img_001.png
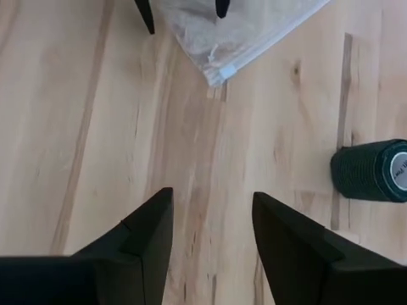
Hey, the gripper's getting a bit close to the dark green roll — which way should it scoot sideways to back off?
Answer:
Left.
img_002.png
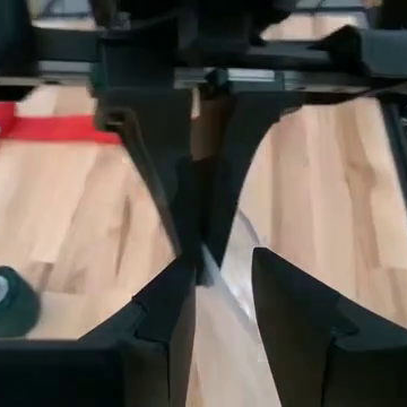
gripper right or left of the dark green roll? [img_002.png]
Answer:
Right.
